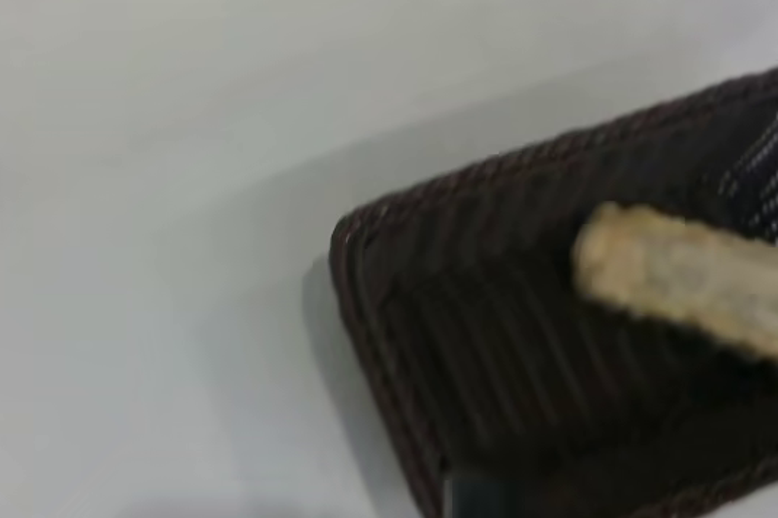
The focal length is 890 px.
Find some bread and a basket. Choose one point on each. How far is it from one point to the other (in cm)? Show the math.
Bread: pixel (684, 274), depth ≈ 50.2 cm
Basket: pixel (429, 332), depth ≈ 52.6 cm
Difference in the image plane ≈ 14.3 cm
Depth difference = 52.6 - 50.2 = 2.4 cm
Total distance = √(difference in the image plane² + depth difference²) = √(14.3² + 2.4²) = 14.5 cm
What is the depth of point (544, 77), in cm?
58.1
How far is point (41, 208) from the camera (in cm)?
53.7
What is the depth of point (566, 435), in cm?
52.0
